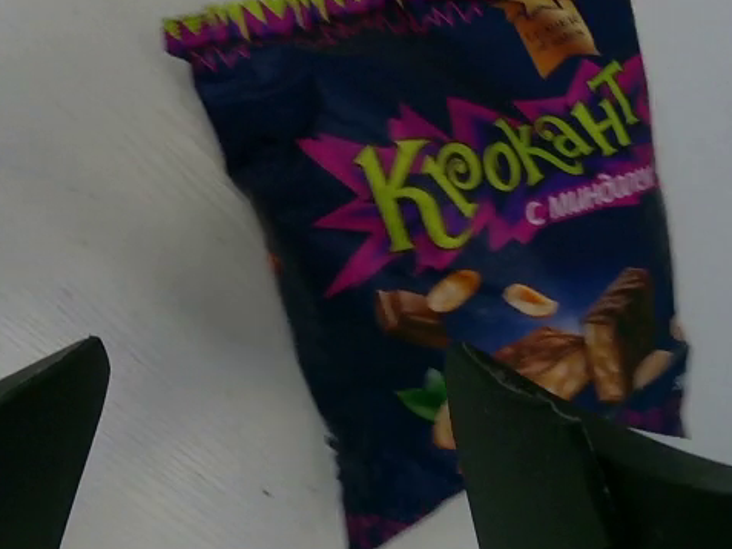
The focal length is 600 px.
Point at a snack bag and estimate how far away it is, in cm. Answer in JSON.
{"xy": [438, 146], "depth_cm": 20.6}
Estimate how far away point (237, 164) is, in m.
0.230
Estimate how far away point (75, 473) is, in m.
0.131
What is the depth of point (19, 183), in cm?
25.2
